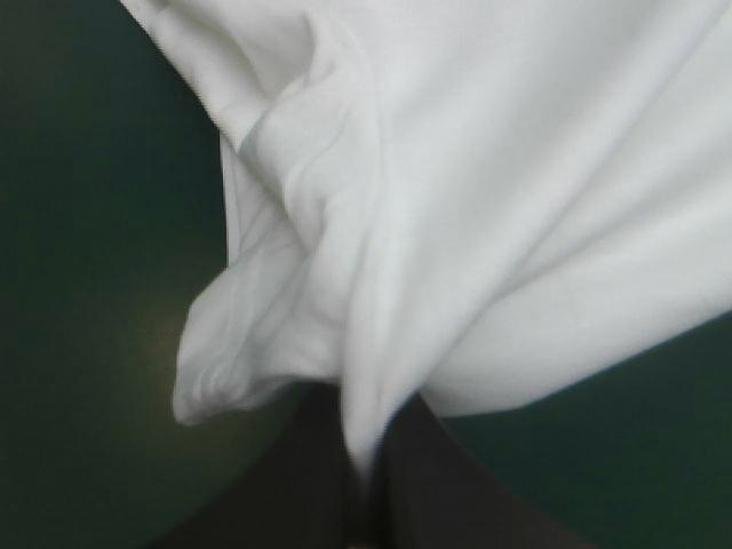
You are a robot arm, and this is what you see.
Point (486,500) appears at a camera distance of seven centimetres.
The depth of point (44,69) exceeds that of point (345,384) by thirteen centimetres.
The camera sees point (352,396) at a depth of ten centimetres.
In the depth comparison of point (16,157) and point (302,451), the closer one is point (302,451).
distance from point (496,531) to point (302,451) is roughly three centimetres
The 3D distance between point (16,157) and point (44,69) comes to four centimetres.
